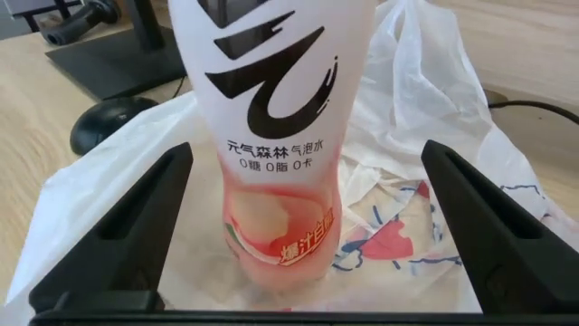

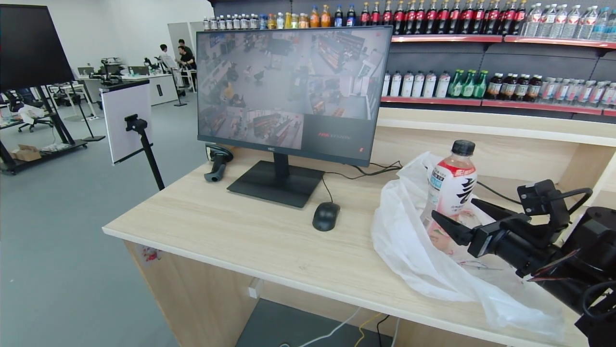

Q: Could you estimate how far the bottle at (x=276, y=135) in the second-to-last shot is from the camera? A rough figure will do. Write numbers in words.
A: Three inches
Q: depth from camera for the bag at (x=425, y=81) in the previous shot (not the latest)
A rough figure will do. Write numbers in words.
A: Eight inches
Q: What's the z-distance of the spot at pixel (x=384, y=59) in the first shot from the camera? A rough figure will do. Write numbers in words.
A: Nine inches
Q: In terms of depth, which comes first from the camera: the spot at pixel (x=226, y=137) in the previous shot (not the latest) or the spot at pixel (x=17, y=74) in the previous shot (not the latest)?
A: The spot at pixel (x=226, y=137) in the previous shot (not the latest)
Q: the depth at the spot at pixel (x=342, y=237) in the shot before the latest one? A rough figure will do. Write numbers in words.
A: Seven inches
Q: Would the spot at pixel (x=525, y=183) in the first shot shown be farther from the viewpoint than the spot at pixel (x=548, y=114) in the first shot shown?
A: No
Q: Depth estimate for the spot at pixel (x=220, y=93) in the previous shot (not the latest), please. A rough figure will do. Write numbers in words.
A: Three inches
